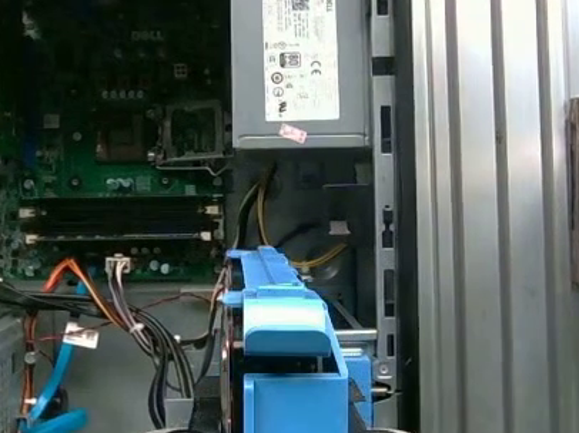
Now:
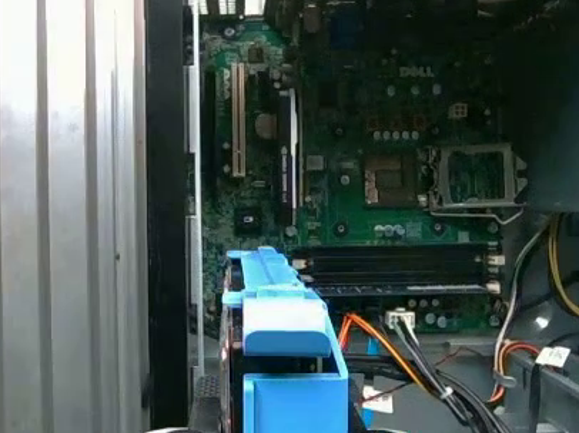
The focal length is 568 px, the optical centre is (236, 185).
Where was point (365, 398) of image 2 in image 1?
[66, 332]
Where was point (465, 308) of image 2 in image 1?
[191, 256]
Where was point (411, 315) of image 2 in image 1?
[126, 260]
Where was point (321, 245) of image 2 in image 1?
[56, 197]
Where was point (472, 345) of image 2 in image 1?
[200, 291]
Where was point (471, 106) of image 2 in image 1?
[193, 66]
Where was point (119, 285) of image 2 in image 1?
out of view
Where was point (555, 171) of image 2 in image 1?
hidden
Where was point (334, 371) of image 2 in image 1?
on the gripper
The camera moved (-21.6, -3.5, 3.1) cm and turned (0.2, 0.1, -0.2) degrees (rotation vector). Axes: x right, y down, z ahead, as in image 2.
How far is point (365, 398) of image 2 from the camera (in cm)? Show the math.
Same point in image 1: (66, 332)
Lens distortion: small
With the camera's turn undone = (66, 332) rotated by (-0.2, -0.1, 0.2) degrees = (64, 334)
Parallax in x = 64 − 365 = -301 px
Pixels from centre = 64 − 236 = -172 px
Depth = (focal length × move right − pixels from centre × move ahead) / parallax = (568 × (-21.6) − (-172) × 3.1) / (-301) = (-12268.8 − (-533.2)) / (-301) = -11735.6 / (-301) = 39.0 cm
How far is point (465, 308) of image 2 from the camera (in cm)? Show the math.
Same point in image 1: (191, 256)
Lens distortion: small
With the camera's turn undone = (191, 256) rotated by (-0.2, -0.1, 0.2) degrees = (190, 258)
Parallax in x = 190 − 465 = -275 px
Pixels from centre = 190 − 236 = -46 px
Depth = (focal length × move right − pixels from centre × move ahead) / parallax = (568 × (-21.6) − (-46) × 3.1) / (-275) = (-12268.8 − (-142.6)) / (-275) = -12126.2 / (-275) = 44.1 cm
